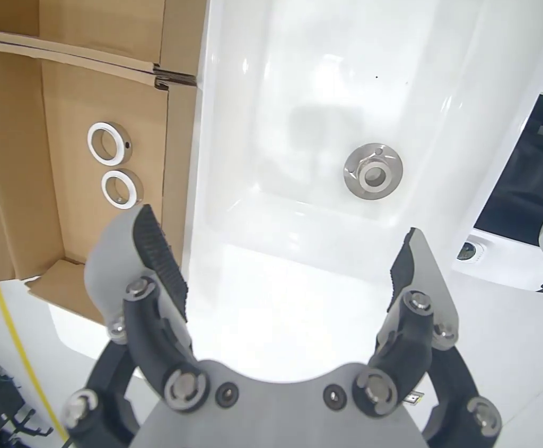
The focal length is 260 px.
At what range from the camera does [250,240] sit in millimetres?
317

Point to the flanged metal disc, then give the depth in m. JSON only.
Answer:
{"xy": [373, 170], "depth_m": 0.231}

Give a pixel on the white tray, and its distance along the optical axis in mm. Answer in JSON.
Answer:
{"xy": [246, 94], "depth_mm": 247}

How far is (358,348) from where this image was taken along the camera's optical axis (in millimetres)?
364

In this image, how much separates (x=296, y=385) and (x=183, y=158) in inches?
10.00

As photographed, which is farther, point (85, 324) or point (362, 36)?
point (85, 324)

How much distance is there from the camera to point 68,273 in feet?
1.267

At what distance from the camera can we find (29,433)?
270.3 cm

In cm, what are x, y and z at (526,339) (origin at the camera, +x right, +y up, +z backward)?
(118.0, -53.8, -105.6)

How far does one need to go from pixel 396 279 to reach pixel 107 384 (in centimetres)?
10.6

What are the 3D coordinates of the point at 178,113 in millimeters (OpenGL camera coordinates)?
(-85, 102, -232)

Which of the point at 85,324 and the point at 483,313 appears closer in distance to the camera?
the point at 85,324

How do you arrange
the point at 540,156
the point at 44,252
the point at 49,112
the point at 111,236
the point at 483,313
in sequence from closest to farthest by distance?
the point at 111,236, the point at 49,112, the point at 44,252, the point at 540,156, the point at 483,313

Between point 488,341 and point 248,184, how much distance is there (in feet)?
4.705

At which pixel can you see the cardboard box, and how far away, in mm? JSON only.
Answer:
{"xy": [19, 110], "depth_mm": 283}

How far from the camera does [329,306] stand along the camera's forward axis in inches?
13.25

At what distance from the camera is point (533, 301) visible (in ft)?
3.174

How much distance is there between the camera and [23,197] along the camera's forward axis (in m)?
0.327

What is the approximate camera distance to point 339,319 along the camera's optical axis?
0.344 meters

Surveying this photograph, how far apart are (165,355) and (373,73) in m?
0.255
